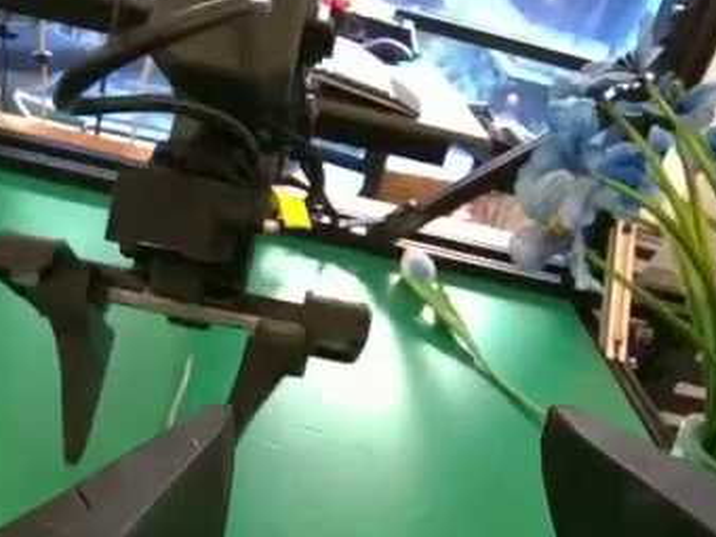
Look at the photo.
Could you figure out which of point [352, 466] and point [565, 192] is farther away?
point [352, 466]
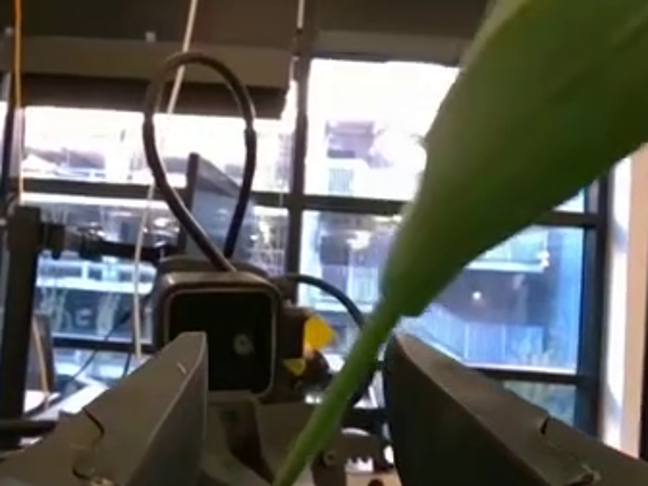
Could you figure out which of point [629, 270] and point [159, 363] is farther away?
point [629, 270]
